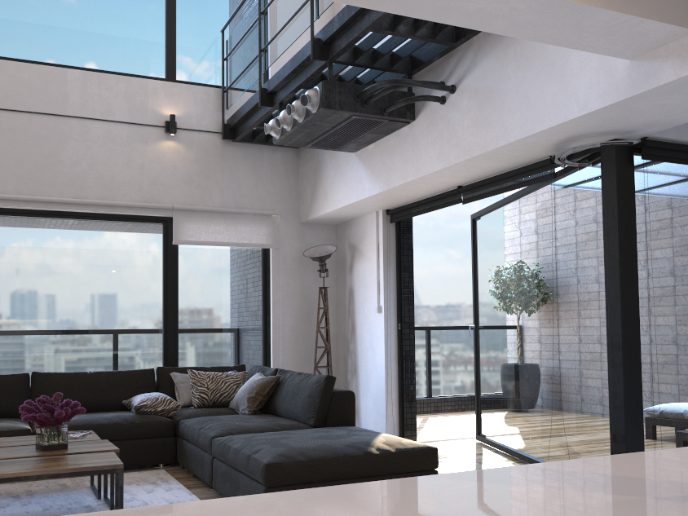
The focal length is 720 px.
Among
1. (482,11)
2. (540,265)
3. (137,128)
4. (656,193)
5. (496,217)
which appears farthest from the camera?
(137,128)

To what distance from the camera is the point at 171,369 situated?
603 cm

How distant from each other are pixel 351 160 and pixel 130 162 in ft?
6.64

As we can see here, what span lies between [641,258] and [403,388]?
107 inches

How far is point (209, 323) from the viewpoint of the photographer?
675 cm

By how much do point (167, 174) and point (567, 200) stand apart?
11.9 ft

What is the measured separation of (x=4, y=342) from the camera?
19.7 feet

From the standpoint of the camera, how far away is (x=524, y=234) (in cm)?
549

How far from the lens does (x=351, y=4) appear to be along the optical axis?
9.20 feet

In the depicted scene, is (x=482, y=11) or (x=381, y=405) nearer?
(x=482, y=11)

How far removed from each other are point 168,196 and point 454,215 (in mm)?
39221

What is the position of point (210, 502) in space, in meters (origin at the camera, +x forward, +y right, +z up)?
(1.13, -0.21, -0.39)

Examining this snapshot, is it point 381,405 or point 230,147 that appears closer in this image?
point 381,405

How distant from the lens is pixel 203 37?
22.9 feet

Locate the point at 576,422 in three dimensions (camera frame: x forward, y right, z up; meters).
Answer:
(4.61, 1.49, -1.06)

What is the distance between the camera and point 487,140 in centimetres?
441

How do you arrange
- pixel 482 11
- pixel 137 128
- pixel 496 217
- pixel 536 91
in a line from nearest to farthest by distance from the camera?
pixel 482 11 < pixel 536 91 < pixel 496 217 < pixel 137 128

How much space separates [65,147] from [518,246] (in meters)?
3.92

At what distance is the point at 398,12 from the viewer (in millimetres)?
2882

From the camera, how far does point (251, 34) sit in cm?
627

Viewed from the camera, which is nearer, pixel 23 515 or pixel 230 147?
pixel 23 515

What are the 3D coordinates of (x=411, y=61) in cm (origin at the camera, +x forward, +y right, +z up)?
(517, 47, 138)

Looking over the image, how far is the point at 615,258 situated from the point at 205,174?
3982 mm
